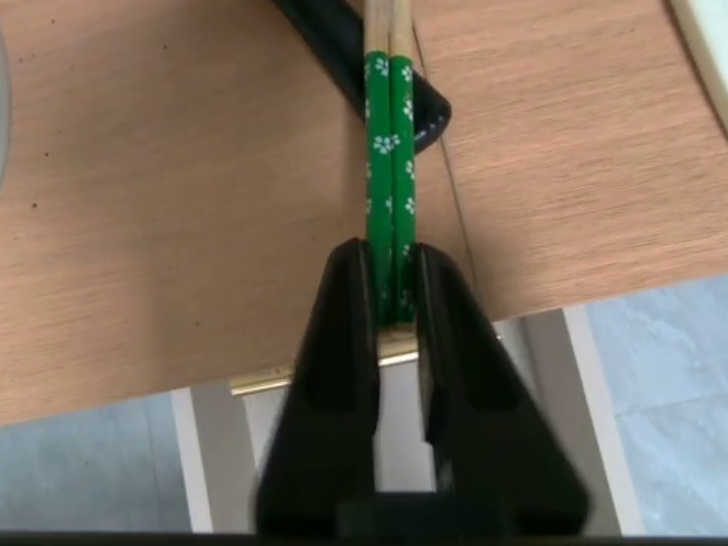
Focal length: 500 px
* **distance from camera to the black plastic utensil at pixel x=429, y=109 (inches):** 6
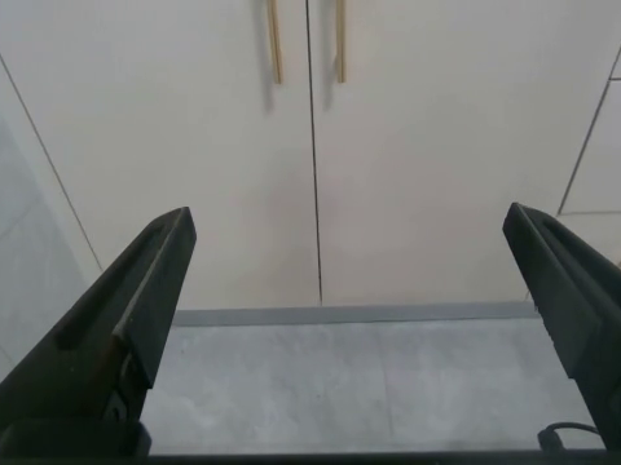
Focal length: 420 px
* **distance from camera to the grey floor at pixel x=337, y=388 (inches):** 32
